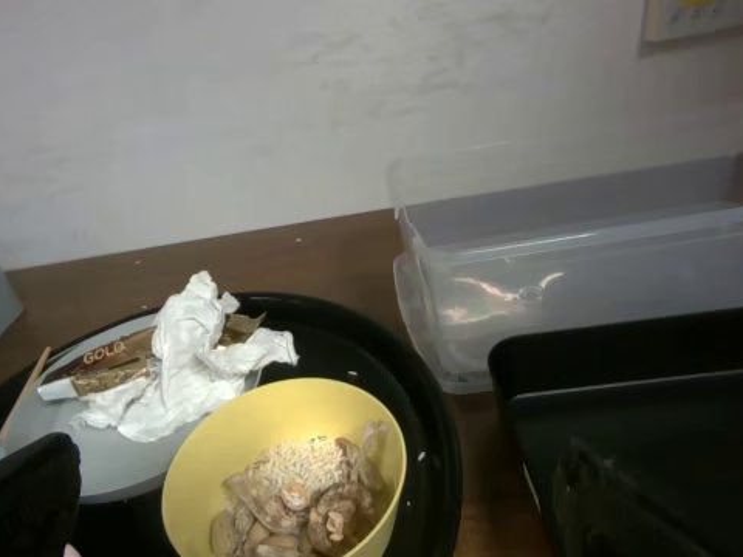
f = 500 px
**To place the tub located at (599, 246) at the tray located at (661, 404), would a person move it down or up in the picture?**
down

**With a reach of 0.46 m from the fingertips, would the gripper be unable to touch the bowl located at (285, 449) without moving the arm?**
No.

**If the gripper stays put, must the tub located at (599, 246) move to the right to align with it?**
No.

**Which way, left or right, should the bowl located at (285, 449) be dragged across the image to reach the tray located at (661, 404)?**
right

